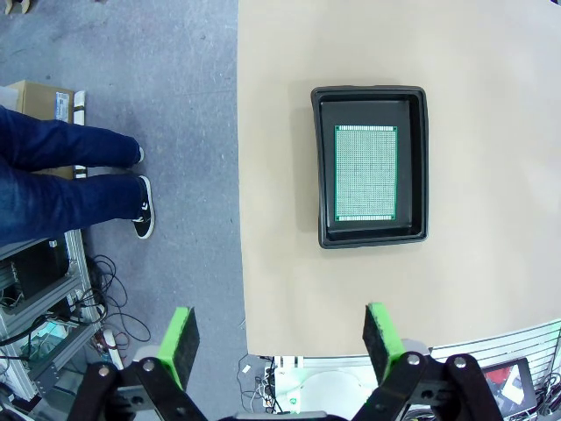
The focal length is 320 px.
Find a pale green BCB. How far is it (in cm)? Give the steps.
Location: (366, 172)
Endpoints: (366, 125), (366, 220)
Apparent span = 220 - 125 = 95 px
True span: about 12.0 cm
Distance = focal length * true span / apparent span = 320 * 12.0 / 95 = 40.4 cm
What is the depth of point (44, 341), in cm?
129.6
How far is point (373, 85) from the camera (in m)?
0.34
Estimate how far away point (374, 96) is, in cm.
34.9
